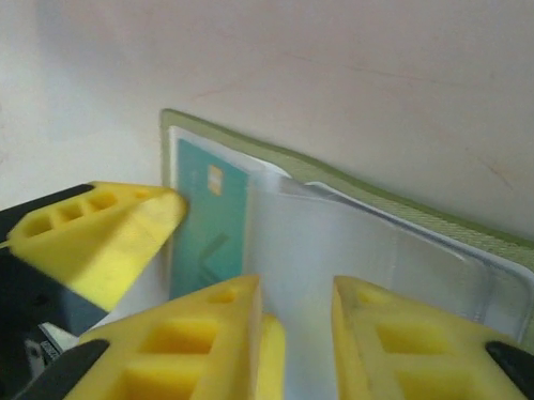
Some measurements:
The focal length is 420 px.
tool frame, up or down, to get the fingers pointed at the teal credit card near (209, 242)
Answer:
Shift down.
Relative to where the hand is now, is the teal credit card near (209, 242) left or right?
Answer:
My answer: left.
